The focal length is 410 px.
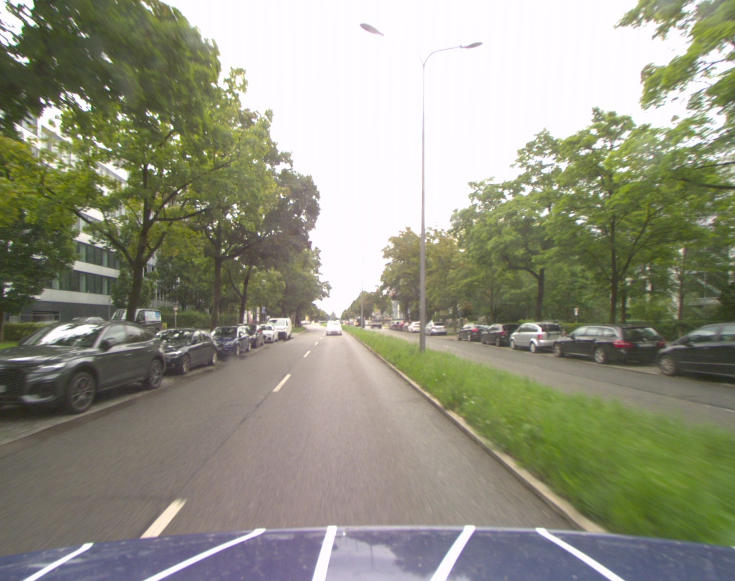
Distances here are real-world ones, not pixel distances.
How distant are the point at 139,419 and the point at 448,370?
22.9 ft

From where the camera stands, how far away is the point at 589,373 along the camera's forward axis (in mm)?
13469

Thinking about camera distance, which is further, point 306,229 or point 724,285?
point 724,285

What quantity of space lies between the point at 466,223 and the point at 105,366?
79.5 ft

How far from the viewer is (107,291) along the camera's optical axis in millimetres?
45668

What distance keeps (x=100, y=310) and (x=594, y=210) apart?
4729 cm

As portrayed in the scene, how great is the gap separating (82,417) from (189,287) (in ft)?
162

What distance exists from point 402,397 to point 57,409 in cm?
624

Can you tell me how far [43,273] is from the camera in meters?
24.5

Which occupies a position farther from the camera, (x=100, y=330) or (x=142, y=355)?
(x=142, y=355)

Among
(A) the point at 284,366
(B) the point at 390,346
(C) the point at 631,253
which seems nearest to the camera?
(A) the point at 284,366

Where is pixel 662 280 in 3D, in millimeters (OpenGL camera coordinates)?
(20483, 556, -30753)

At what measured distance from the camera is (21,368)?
604 cm

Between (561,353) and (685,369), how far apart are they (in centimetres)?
649

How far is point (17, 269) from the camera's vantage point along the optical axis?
82.9ft

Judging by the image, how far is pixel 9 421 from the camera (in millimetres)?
6500

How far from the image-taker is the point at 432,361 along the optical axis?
10.8 m

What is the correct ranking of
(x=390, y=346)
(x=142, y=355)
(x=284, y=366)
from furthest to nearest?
(x=390, y=346) → (x=284, y=366) → (x=142, y=355)

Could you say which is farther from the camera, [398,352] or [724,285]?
[724,285]

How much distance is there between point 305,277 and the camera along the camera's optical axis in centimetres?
5814

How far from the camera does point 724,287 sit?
79.8 ft

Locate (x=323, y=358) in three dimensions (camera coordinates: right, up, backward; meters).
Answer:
(-1.94, -2.90, -17.01)

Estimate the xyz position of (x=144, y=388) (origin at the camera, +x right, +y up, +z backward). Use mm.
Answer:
(-5241, -2282, -8931)
